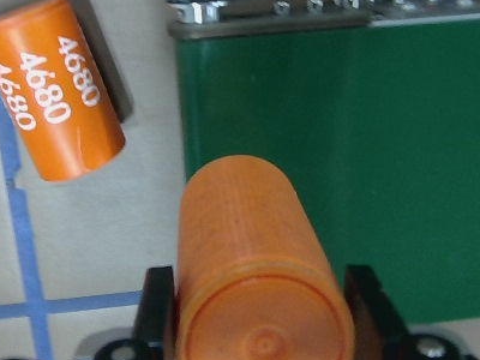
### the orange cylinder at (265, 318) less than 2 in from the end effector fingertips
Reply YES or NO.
YES

